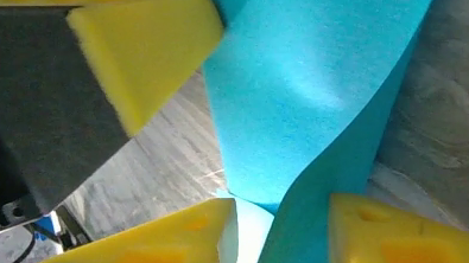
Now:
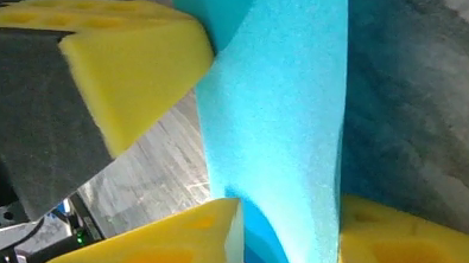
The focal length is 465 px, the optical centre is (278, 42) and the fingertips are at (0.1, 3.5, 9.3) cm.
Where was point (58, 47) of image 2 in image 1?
[66, 21]
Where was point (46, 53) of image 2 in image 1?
[53, 29]
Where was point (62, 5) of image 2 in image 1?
out of view
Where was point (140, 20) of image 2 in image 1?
out of view
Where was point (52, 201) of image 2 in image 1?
[65, 192]
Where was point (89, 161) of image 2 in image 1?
[103, 142]
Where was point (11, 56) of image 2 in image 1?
[14, 35]
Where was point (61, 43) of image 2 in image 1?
[68, 16]
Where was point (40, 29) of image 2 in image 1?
[44, 5]
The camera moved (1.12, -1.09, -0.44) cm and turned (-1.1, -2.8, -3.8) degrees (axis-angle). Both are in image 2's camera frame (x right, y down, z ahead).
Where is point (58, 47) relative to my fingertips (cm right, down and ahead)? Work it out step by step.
Match in image 1: (66, 21)
Lens distortion: small
Without the rotation = (66, 21) rotated by (1.1, 2.8, 3.8) degrees = (95, 0)
Shift in y = 0 − 47 = -47 px
Pixels from centre = 0 − 42 = -42 px
Depth = (focal length × move down − pixels from centre × move ahead) ÷ shift = (465 × (-1.09) − (-42) × (-0.44)) ÷ (-47) = (-506.85 − 18.48) ÷ (-47) = -525.33 ÷ (-47) = 11.2 cm
Right of the camera = (x − centre x) × depth ÷ focal length = (58 − 278) × 11.2 ÷ 465 = -5.3 cm
Down from the camera = (y − centre y) × depth ÷ focal length = (47 − 42) × 11.2 ÷ 465 = 0.1 cm
Offset = (right, down, depth) − fingertips = (-5.3, 0.1, 11.2) − (0.1, 3.5, 9.3) = (-5.4, -3.4, 1.9) cm
If I closed now, would that point be between the fingertips? no
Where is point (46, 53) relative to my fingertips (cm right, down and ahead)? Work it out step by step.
Match in image 1: (53, 29)
Lens distortion: small
Without the rotation = (53, 29) rotated by (1.1, 2.8, 3.8) degrees = (82, 7)
Shift in y = 7 − 53 = -46 px
Pixels from centre = 7 − 42 = -35 px
Depth = (focal length × move down − pixels from centre × move ahead) ÷ shift = (465 × (-1.09) − (-35) × (-0.44)) ÷ (-46) = (-506.85 − 15.4) ÷ (-46) = -522.25 ÷ (-46) = 11.4 cm
Right of the camera = (x − centre x) × depth ÷ focal length = (46 − 278) × 11.4 ÷ 465 = -5.7 cm
Down from the camera = (y − centre y) × depth ÷ focal length = (53 − 42) × 11.4 ÷ 465 = 0.3 cm
Offset = (right, down, depth) − fingertips = (-5.7, 0.3, 11.4) − (0.1, 3.5, 9.3) = (-5.8, -3.2, 2.1) cm
If I closed now, would that point be between the fingertips? no
